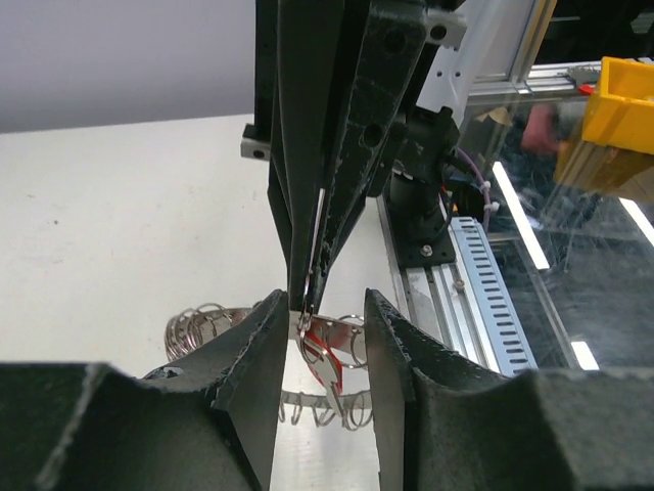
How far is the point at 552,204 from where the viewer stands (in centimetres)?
53.5

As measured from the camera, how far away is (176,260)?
0.496 metres

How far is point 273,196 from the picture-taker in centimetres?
20.6

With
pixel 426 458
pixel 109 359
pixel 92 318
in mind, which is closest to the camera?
pixel 426 458

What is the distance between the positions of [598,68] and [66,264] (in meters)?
0.931

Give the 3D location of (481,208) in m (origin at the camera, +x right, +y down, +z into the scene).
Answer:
(0.208, -0.056, 0.538)

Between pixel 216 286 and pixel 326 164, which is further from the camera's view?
pixel 216 286

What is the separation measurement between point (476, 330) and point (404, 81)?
1.136ft

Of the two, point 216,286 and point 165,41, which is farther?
point 165,41

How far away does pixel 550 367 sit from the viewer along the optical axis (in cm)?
40.0

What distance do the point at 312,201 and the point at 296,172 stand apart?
13mm

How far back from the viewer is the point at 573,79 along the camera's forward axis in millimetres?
719

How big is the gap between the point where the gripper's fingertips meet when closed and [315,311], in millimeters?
21

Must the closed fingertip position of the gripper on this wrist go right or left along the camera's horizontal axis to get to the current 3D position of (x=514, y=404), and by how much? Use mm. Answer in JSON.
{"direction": "right", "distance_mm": 17}

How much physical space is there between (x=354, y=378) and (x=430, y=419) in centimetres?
36.1

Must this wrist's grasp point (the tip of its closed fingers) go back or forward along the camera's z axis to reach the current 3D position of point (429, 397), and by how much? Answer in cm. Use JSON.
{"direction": "back", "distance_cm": 9.6}

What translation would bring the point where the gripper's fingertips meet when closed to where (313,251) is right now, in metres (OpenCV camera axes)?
(-0.006, -0.017, 0.015)

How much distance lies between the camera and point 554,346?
41.3 centimetres

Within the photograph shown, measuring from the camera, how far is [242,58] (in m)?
0.668

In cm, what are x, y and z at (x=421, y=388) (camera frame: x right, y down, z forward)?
(1.5, 2.2, 6.3)

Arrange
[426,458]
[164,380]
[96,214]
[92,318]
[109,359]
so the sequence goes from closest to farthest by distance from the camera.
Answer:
[164,380], [426,458], [109,359], [92,318], [96,214]

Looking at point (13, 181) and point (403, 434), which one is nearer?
point (403, 434)

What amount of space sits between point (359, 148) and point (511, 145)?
0.550 meters

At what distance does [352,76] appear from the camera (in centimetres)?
14.4

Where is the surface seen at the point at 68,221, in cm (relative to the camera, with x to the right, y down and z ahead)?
(-35.4, -3.9, 54.4)

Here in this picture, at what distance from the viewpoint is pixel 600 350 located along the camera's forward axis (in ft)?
1.339

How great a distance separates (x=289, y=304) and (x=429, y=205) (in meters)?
0.370
